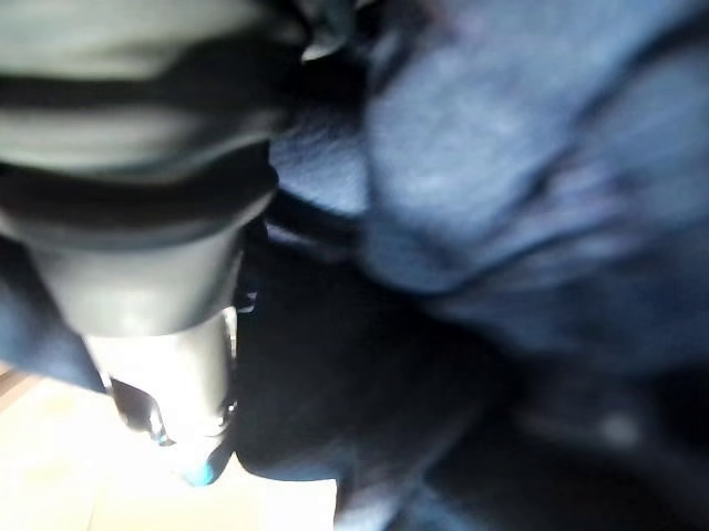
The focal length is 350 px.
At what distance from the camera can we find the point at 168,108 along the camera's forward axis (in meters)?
0.052

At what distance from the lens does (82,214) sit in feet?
0.187

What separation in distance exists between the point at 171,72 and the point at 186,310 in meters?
0.044

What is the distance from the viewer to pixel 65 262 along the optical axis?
0.063 m

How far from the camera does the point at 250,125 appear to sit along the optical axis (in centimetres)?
6.1

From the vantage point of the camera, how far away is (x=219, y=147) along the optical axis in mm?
60

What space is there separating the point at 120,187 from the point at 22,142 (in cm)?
1.3

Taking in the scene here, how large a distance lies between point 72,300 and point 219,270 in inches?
1.12

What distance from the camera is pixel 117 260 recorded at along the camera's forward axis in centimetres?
6.3

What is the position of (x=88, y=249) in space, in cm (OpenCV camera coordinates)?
(-4.3, -0.6, 6.0)

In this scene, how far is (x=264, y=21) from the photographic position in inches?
2.39

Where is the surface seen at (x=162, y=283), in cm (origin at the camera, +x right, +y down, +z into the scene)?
(-3.4, 0.0, 6.9)

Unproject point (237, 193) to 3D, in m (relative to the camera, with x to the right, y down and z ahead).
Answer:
(-0.019, -0.017, 0.065)

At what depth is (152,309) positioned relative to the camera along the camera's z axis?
72 mm

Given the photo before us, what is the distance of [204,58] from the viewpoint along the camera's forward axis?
0.051 meters

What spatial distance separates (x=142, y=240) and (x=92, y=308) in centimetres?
2.2

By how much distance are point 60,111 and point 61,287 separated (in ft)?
0.113
